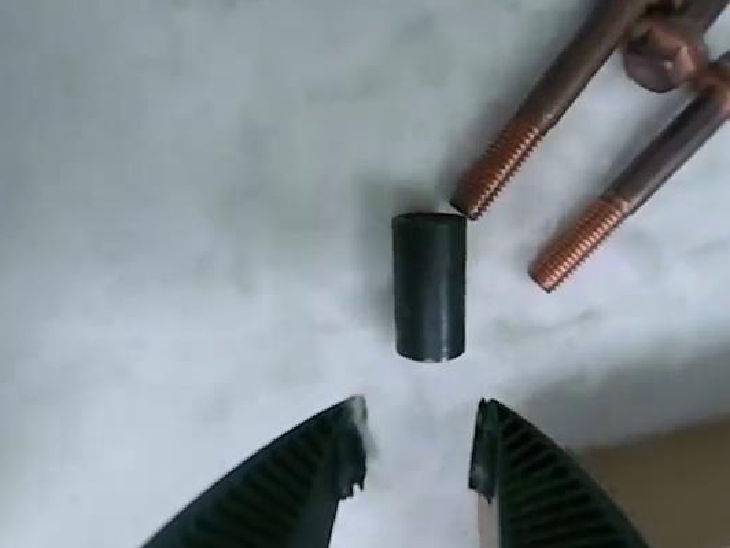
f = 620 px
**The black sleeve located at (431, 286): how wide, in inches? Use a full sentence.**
The width across the black sleeve located at (431, 286) works out to 0.7 inches.

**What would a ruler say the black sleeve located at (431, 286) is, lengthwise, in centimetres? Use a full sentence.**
The maximum extent of the black sleeve located at (431, 286) is roughly 3.7 centimetres.

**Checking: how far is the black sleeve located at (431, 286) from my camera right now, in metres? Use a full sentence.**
In this image, the depth of the black sleeve located at (431, 286) is roughly 0.151 metres.

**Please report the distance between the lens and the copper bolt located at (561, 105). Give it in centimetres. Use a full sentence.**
The distance between the lens and the copper bolt located at (561, 105) is 15.6 centimetres.

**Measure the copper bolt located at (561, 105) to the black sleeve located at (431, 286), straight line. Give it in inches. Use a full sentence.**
The vector from the copper bolt located at (561, 105) to the black sleeve located at (431, 286) has a length of 2.2 inches.

